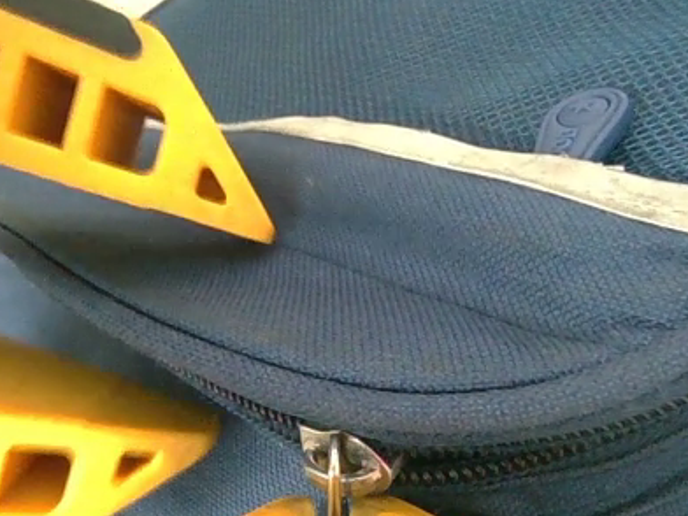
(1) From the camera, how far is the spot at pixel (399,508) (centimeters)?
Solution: Roughly 8.6 cm.
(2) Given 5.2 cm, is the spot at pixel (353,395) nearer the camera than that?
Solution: no
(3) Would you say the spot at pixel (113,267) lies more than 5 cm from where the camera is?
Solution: yes
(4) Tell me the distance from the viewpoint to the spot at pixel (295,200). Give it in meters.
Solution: 0.124 m, roughly.
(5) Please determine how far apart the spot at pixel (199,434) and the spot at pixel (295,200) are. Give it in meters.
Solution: It's about 0.044 m.
